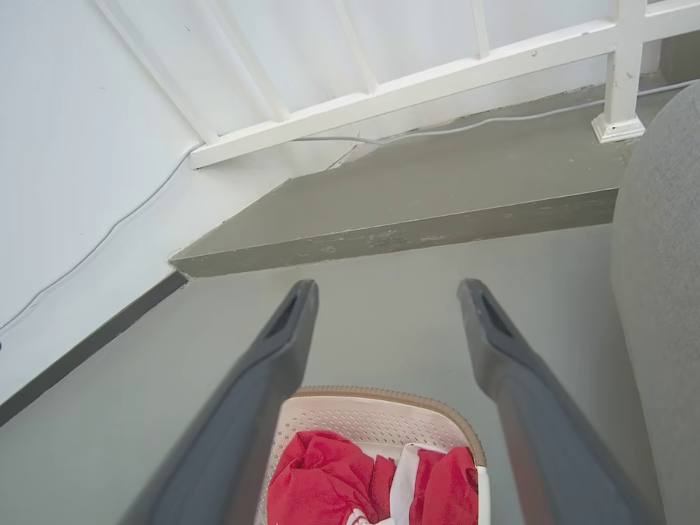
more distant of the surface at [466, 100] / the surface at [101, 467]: surface at [466, 100]
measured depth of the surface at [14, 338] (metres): 0.850
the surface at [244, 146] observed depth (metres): 0.776
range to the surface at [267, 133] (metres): 0.741
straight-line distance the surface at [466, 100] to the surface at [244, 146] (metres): 0.506
